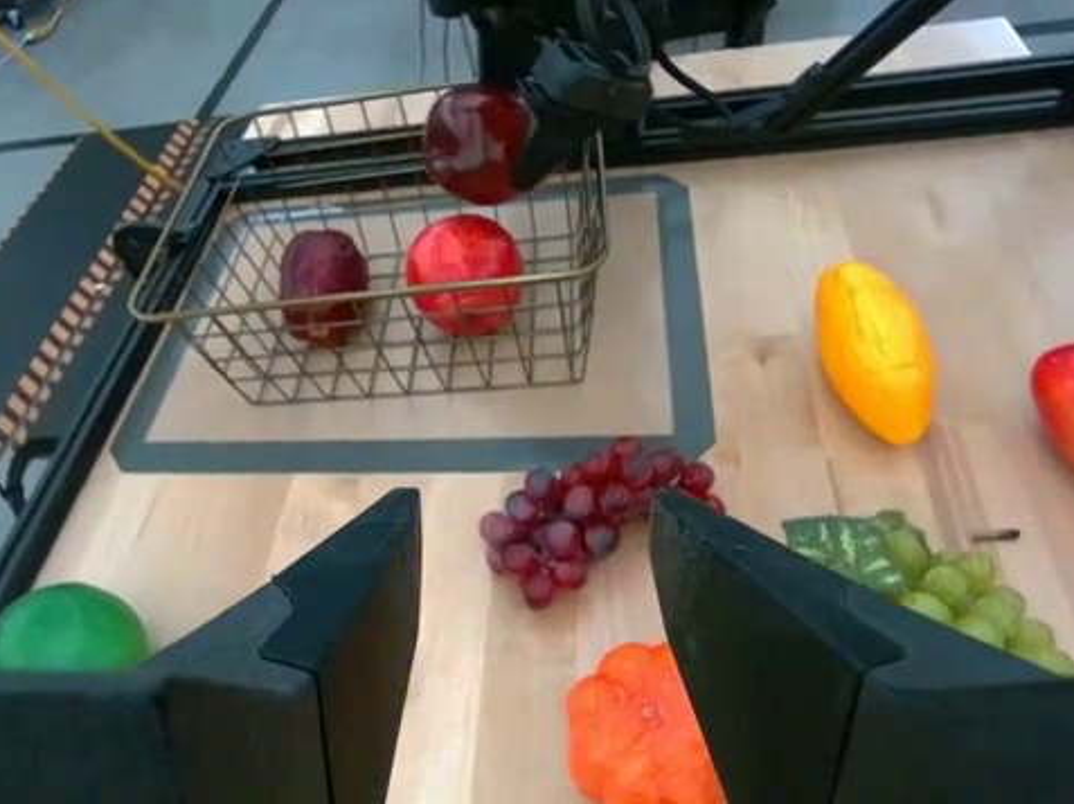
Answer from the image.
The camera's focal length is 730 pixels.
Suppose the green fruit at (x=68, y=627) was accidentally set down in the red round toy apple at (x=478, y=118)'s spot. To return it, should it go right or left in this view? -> left
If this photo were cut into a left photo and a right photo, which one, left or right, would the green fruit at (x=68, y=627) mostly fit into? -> left
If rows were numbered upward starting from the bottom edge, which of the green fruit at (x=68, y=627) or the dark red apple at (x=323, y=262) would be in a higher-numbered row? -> the dark red apple
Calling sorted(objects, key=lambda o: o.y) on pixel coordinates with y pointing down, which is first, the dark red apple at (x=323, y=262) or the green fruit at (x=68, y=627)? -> the dark red apple
